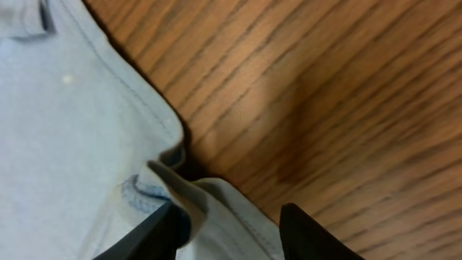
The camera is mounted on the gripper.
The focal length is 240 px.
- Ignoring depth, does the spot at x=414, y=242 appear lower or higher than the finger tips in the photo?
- The spot at x=414, y=242 is lower in the photo.
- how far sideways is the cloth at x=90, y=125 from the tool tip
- Maybe 7.8 centimetres to the left.
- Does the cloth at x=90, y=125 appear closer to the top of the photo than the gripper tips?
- Yep.
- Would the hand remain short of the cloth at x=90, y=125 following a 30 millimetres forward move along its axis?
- Yep
